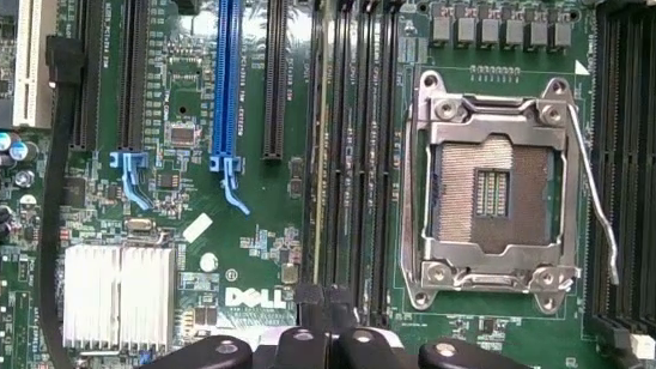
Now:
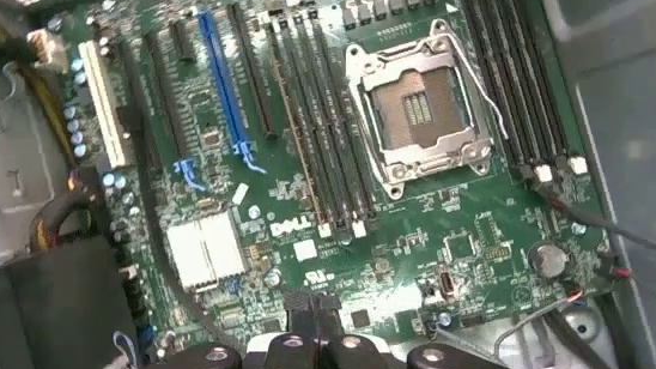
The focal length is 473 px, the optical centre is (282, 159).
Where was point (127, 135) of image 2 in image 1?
[53, 84]
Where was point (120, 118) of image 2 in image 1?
[49, 53]
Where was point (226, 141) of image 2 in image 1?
[203, 145]
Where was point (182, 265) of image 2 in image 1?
[73, 308]
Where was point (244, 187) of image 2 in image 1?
[206, 220]
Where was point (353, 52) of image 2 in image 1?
[428, 81]
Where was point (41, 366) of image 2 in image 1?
out of view
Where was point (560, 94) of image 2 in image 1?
out of view
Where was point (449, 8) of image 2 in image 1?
[578, 69]
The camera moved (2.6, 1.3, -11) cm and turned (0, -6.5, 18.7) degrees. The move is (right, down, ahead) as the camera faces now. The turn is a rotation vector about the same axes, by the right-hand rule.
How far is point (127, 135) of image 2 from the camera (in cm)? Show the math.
In image 1: (53, 84)
Lens distortion: small
Without the rotation = (53, 84) rotated by (0, 6.5, -18.7) degrees = (104, 153)
Disparity in x = 104 - 127 = -23 px
Pixels from centre = 104 - 282 = -178 px
Depth = (focal length * move right - pixels from centre * move ahead) / disparity = (473 * 2.6 - (-178) * (-11)) / (-23) = (1229.8 - 1958) / (-23) = -728.2 / (-23) = 31.7 cm
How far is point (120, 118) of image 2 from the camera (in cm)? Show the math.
In image 1: (49, 53)
Lens distortion: small
Without the rotation = (49, 53) rotated by (0, 6.5, -18.7) degrees = (91, 126)
Disparity in x = 91 - 120 = -29 px
Pixels from centre = 91 - 282 = -191 px
Depth = (focal length * move right - pixels from centre * move ahead) / disparity = (473 * 2.6 - (-191) * (-11)) / (-29) = (1229.8 - 2101) / (-29) = -871.2 / (-29) = 30.0 cm
